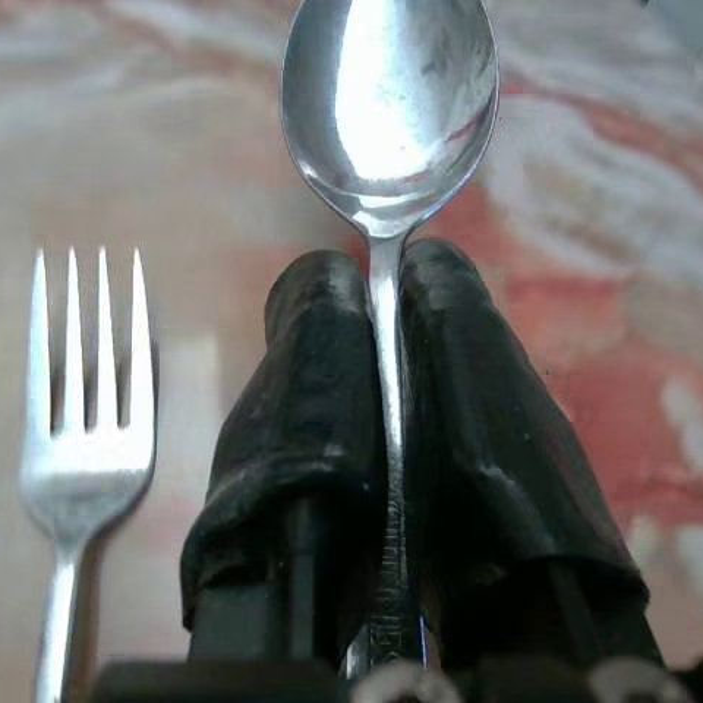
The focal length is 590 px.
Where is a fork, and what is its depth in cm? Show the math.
Location: (84, 475)
Edge pixels: (21, 472), (148, 480)
Apparent span = √((148 - 21)² + (480 - 472)²) = 127 px
Actual span ≈ 2.1 cm
Distance from the camera = focal length × actual span / apparent span = 590 × 2.1 / 127 = 9.8 cm
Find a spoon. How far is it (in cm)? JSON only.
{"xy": [390, 81], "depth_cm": 10.9}
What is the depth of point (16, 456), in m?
0.10
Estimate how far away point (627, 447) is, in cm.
13.6
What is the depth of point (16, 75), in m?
0.17
